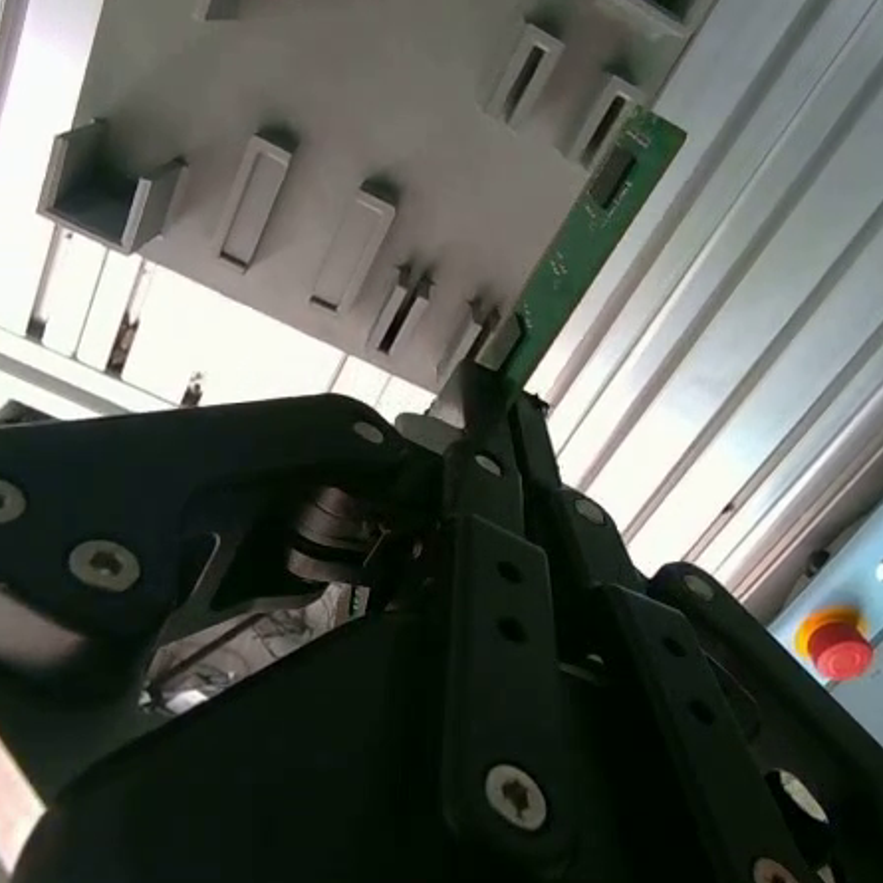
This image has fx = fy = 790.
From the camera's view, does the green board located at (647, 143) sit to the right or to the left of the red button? left
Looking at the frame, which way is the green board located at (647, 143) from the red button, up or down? up
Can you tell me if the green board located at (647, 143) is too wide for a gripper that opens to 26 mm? no
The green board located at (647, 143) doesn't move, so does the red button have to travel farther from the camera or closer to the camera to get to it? closer
